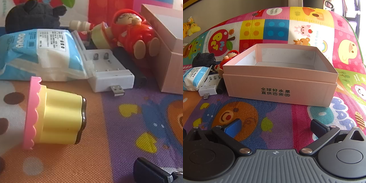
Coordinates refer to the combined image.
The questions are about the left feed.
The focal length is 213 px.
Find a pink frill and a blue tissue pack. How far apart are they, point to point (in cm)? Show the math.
Pink frill: pixel (31, 118), depth ≈ 13.5 cm
Blue tissue pack: pixel (36, 55), depth ≈ 21.8 cm
Gap in the image plane ≈ 6.3 cm
Depth gap = 21.8 - 13.5 = 8.3 cm
Straight-line distance = sqrt(gap in the image plane^2 + depth gap^2) = sqrt(6.3^2 + 8.3^2) = 10.4 cm
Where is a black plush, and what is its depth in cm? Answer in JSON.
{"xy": [33, 15], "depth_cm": 28.6}
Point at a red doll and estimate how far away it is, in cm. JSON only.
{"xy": [135, 32], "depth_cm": 23.3}
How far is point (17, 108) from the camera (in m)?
0.208
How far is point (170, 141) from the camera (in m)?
0.172
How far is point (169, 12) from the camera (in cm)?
33.0
